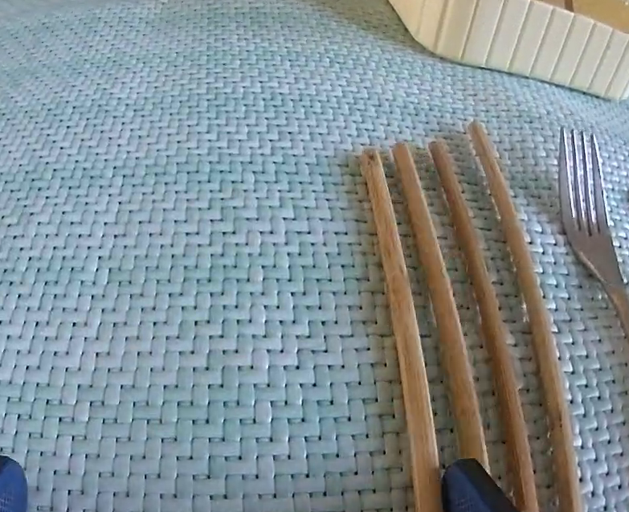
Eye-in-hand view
the spot at pixel (602, 382) distance from lens	13.6 centimetres.
the spot at pixel (127, 509) distance from lens	9.7 centimetres.
the spot at pixel (210, 419) distance from lens	11.5 centimetres.
the spot at pixel (377, 157) distance from lens	18.2 centimetres.
the spot at pixel (129, 170) distance from lens	16.8 centimetres.
the spot at pixel (222, 387) distance from lens	12.1 centimetres.
depth reading for the spot at pixel (257, 281)	14.3 centimetres.
